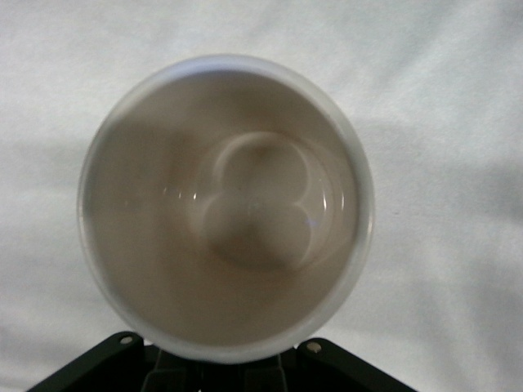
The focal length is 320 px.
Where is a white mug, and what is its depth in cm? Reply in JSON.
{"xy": [225, 196], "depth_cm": 18.6}
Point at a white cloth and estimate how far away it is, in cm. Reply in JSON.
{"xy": [423, 75], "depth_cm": 18.0}
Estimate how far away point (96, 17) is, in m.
0.196
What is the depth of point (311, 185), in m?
0.181
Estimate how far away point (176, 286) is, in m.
0.134
